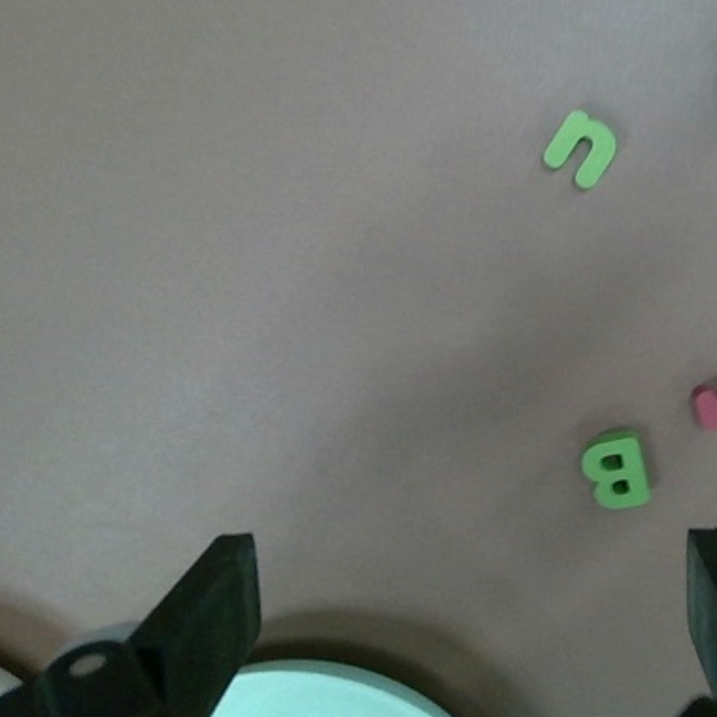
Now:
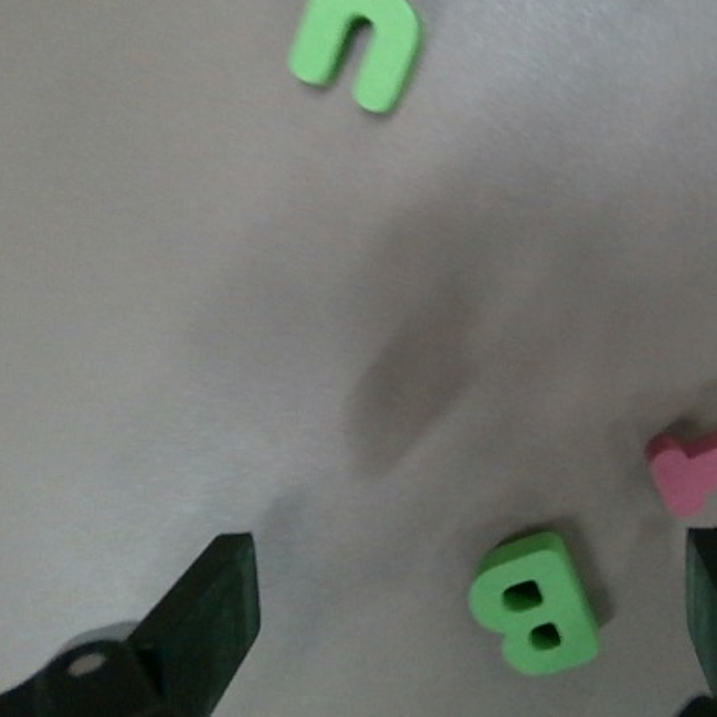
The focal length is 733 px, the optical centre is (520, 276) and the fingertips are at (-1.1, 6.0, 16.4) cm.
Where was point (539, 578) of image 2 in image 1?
[623, 453]
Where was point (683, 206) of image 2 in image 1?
out of view
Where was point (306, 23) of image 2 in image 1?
[558, 137]
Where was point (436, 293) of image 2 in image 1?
[595, 288]
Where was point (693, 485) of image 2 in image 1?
out of view
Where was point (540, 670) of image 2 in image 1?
[614, 506]
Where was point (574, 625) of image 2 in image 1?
[638, 483]
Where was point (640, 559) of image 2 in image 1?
[681, 450]
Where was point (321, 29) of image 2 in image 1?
[565, 141]
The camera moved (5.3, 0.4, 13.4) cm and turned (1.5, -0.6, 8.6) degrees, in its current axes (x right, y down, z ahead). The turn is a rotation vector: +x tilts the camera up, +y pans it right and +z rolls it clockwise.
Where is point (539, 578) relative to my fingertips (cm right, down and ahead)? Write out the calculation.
Same point in image 1: (623, 453)
Lens distortion: small
Corrected for the turn = (623, 453) rotated by (-1.5, 0.6, -8.6) degrees = (658, 456)
Disparity in y = 456 - 578 = -122 px
Pixels from centre = 456 - 276 = 180 px
Depth = (focal length * move down - pixels from centre * move ahead) / disparity = (733 * 0.4 - 180 * 13.4) / (-122) = (293.2 - 2412) / (-122) = -2118.8 / (-122) = 17.4 cm
Right of the camera = (x - centre x) * depth / focal length = (539 - 520) * 17.4 / 733 = 0.5 cm
Down from the camera = (y - centre y) * depth / focal length = (578 - 276) * 17.4 / 733 = 7.2 cm
Offset = (right, down, depth) - fingertips = (0.5, 7.2, 17.4) - (-1.1, 6.0, 16.4) = (1.6, 1.2, 1.0) cm
Would closing now pinch that exact spot? maybe
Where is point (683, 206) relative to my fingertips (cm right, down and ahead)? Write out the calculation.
Same point in image 1: out of view, so can't triangulate
Estimated depth ~ 15.9 cm
Right of the camera = (x - centre x) * depth / focal length = (683 - 520) * 15.9 / 733 = 3.5 cm
Down from the camera = (y - centre y) * depth / focal length = (206 - 276) * 15.9 / 733 = -1.5 cm
Offset = (right, down, depth) - fingertips = (3.5, -1.5, 15.9) - (-1.1, 6.0, 16.4) = (4.6, -7.5, -0.5) cm
Would closing now pinch that exact spot? no
